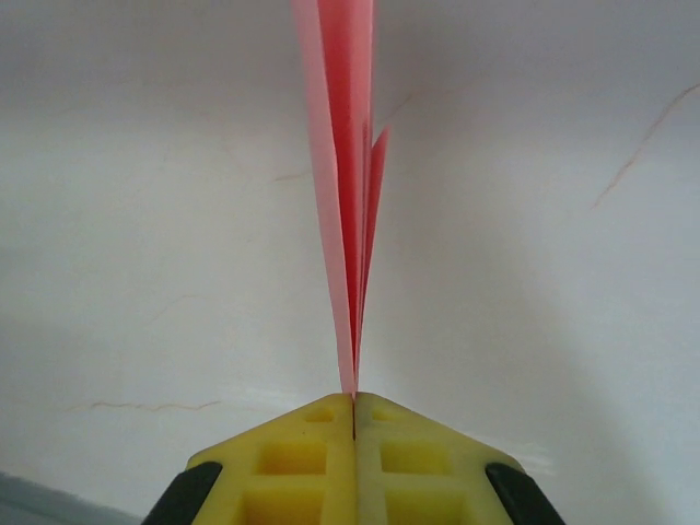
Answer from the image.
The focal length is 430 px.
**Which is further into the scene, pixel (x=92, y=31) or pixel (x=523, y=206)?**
pixel (x=92, y=31)

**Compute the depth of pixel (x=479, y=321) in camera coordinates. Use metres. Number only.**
0.21

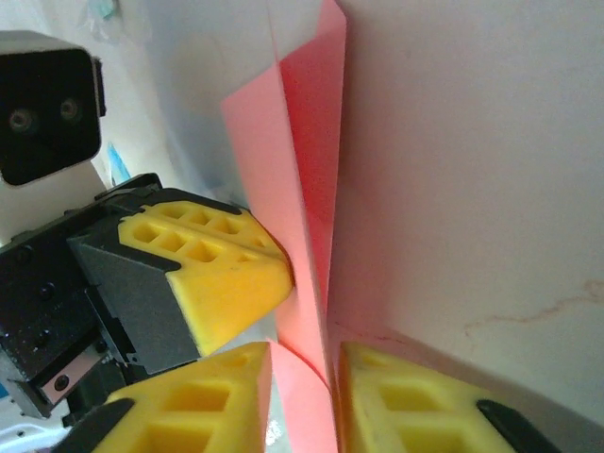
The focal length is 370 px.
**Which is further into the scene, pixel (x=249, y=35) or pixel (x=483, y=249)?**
pixel (x=249, y=35)

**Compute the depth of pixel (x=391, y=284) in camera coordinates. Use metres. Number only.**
0.10

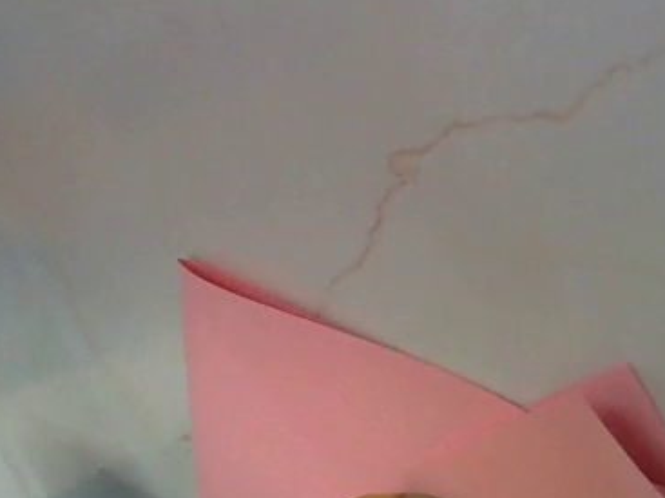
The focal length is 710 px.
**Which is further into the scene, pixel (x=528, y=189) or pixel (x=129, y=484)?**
pixel (x=129, y=484)

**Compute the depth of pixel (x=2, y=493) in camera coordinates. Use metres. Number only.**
0.26

